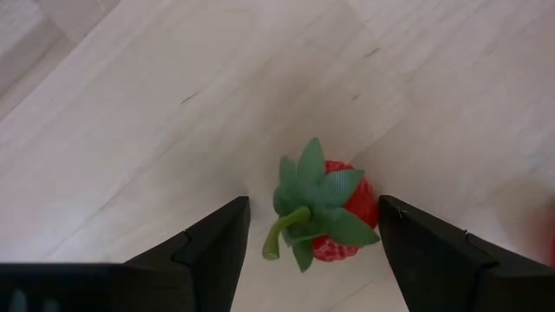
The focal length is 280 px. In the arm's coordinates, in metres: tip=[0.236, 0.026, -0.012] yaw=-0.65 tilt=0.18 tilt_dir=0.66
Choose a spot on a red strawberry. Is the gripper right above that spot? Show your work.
Red strawberry: at (361, 204)
Where the gripper would land: (305, 207)
Offset right in the picture ~ 0.015 m
Offset up in the picture ~ 0.006 m
Picture right, in the arm's axes = (cos(yaw), sin(yaw)) = (cos(-0.65), sin(-0.65)) = (0.796, -0.605)
Picture up, in the arm's axes = (-sin(yaw), cos(yaw)) = (0.605, 0.796)
Move = offset right * picture right + offset up * picture up = 0.015 * (0.796, -0.605) + 0.006 * (0.605, 0.796) = (0.016, -0.004) m
New position = tip + move = (0.236, 0.026) + (0.016, -0.004) = (0.252, 0.022) m
Length of the move = sqrt(0.016**2 + (-0.004)**2) = 0.016 m
Lined up (within 0.02 m)? 0.016 < 0.02, so yes
